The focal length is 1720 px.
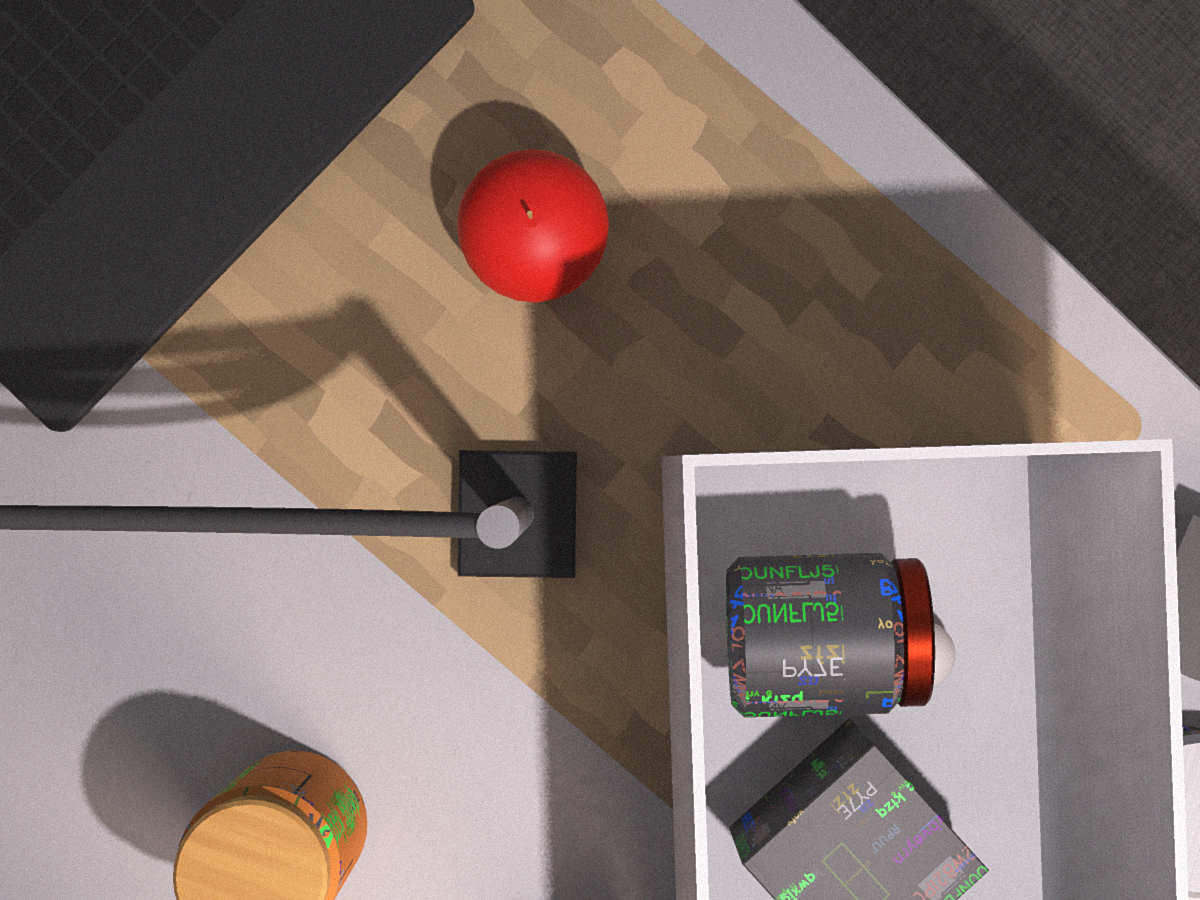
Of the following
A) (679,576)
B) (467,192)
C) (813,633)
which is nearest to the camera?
(679,576)

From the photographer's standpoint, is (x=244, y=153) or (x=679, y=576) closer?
(x=679, y=576)

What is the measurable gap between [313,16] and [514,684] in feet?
1.216

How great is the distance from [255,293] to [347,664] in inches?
8.06

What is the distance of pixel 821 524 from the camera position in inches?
36.11

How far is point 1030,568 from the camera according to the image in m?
0.918

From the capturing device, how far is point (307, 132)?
909mm

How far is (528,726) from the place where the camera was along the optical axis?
0.920m

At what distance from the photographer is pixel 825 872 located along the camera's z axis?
0.832 meters

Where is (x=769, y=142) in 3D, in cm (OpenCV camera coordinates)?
(9.1, -16.5, 92.2)

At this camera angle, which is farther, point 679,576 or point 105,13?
point 105,13

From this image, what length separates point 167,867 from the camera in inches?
36.16

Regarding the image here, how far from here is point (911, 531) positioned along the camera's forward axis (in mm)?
917

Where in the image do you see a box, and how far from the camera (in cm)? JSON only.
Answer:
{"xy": [852, 831], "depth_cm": 83.2}

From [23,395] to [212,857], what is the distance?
0.275m

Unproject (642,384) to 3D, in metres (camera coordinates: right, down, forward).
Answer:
(0.023, -0.035, 0.920)

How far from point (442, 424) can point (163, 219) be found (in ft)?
0.599

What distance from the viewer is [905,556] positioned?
3.010ft
